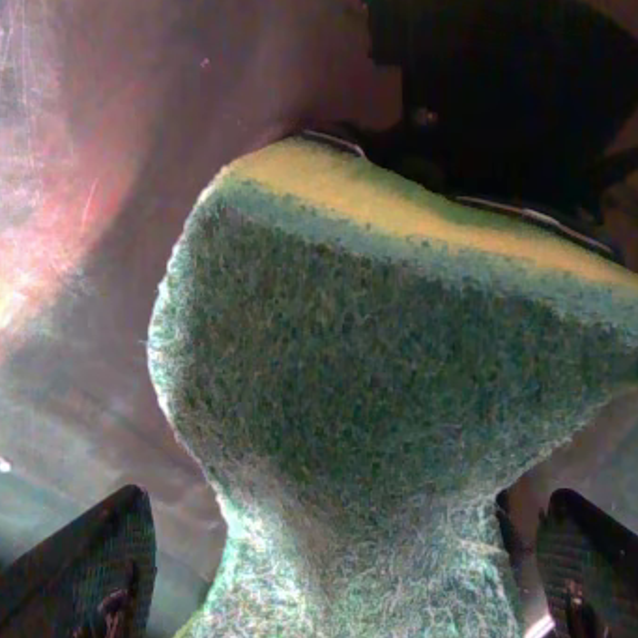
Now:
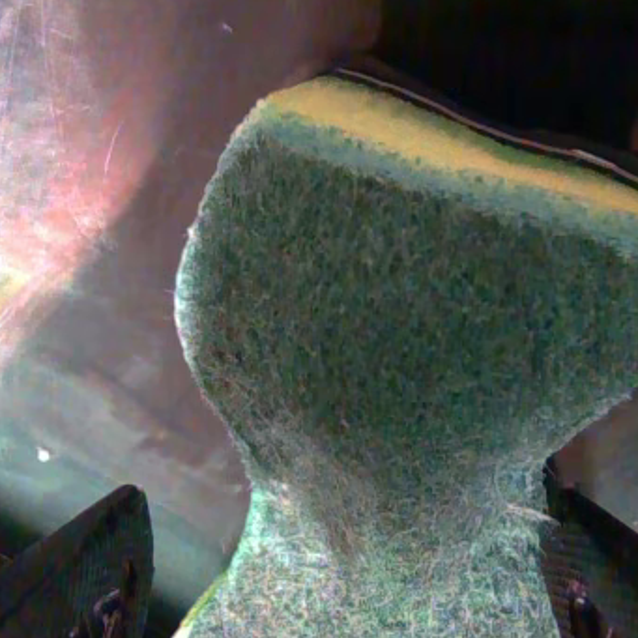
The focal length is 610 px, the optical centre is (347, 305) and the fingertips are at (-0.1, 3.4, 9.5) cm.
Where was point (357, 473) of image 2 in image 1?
[318, 517]
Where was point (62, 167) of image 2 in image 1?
[42, 216]
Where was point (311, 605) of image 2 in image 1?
out of view
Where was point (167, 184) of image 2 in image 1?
[141, 232]
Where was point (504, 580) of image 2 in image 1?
[463, 614]
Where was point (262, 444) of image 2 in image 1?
[235, 484]
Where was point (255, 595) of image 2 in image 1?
[228, 631]
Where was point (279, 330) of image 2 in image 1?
[244, 380]
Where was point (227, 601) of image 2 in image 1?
[202, 636]
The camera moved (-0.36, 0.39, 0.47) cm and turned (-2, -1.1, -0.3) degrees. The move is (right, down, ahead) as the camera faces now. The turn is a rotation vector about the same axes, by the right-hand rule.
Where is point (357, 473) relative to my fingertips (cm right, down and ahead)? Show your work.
Match in image 1: (318, 517)
Lens distortion: small
Without the rotation = (318, 517) rotated by (2, 1.1, 0.3) degrees = (329, 493)
Parallax in x = 329 - 357 = -28 px
Pixels from centre = 329 - 347 = -18 px
Depth = (focal length × move right - pixels from centre × move ahead) / parallax = (610 × (-0.36) - (-18) × 0.47) / (-28) = (-219.6 - (-8.46)) / (-28) = -211.14 / (-28) = 7.5 cm
Right of the camera = (x - centre x) × depth / focal length = (357 - 347) × 7.5 / 610 = 0.1 cm
Down from the camera = (y - centre y) × depth / focal length = (473 - 305) × 7.5 / 610 = 2.1 cm
Offset = (right, down, depth) - fingertips = (0.1, 2.1, 7.5) - (-0.1, 3.4, 9.5) = (0.2, -1.3, -2.0) cm
Between the fingers? no
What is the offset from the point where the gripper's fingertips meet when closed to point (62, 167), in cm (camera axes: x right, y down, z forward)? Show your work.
Match in image 1: (42, 216)
Lens distortion: small
Without the rotation = (42, 216) rotated by (2, 1.1, 0.3) degrees = (55, 194)
Parallax in y = 194 - 167 = 27 px
Pixels from centre = 194 - 305 = -111 px
Depth = (focal length × move down - pixels from centre × move ahead) / parallax = (610 × 0.39 - (-111) × 0.47) / 27 = (237.9 - (-52.17)) / 27 = 290.07 / 27 = 10.7 cm
Right of the camera = (x - centre x) × depth / focal length = (62 - 347) × 10.7 / 610 = -5.0 cm
Down from the camera = (y - centre y) × depth / focal length = (167 - 305) × 10.7 / 610 = -2.4 cm
Offset = (right, down, depth) - fingertips = (-5.0, -2.4, 10.7) - (-0.1, 3.4, 9.5) = (-4.9, -5.8, 1.2) cm
Between the fingers? no
